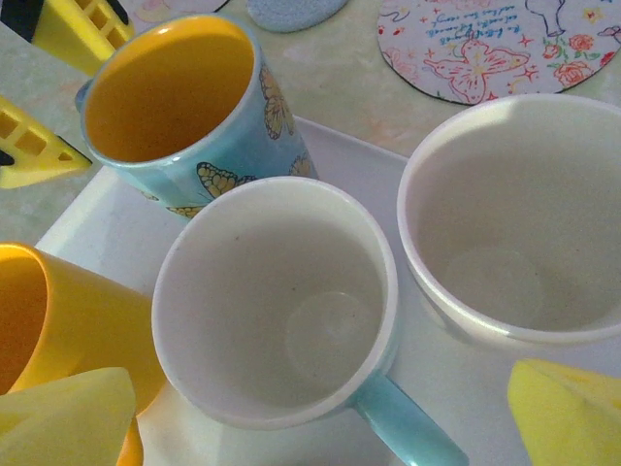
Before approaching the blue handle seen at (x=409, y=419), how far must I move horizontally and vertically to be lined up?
2.5 centimeters right; 2.0 centimeters down

